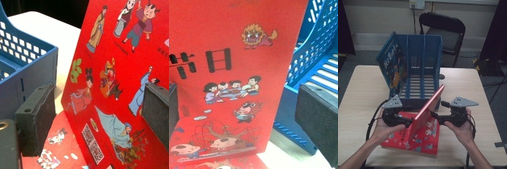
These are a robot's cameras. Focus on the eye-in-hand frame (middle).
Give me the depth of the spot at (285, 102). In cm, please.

22

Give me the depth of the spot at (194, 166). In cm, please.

19

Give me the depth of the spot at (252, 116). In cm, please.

15

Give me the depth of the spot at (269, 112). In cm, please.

15

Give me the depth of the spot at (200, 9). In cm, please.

6

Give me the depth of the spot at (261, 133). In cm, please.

18

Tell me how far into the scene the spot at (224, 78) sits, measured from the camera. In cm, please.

11

